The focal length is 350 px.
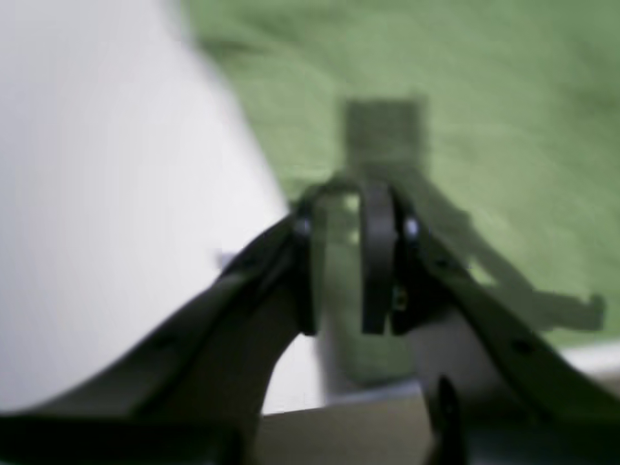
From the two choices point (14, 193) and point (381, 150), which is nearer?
point (381, 150)

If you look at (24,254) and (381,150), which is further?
(24,254)

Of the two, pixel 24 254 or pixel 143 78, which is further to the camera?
pixel 24 254

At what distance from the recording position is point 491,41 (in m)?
0.123

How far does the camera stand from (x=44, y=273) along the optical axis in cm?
25.5

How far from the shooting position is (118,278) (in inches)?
8.87

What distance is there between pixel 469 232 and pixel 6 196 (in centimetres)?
28.9

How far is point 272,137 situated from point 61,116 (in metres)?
0.134

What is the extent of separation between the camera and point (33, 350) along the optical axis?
27.8cm

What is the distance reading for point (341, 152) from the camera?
154 mm

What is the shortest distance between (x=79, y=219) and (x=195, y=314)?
19.8 cm

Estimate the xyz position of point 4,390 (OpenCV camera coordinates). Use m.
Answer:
(-0.243, 0.127, 0.307)

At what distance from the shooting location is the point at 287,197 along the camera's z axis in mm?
167

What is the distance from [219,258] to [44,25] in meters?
0.160

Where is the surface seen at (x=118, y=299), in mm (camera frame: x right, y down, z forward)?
(-115, 41, 229)

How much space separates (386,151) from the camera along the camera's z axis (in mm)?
145

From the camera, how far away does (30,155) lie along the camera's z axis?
235mm

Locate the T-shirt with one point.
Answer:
(546, 128)
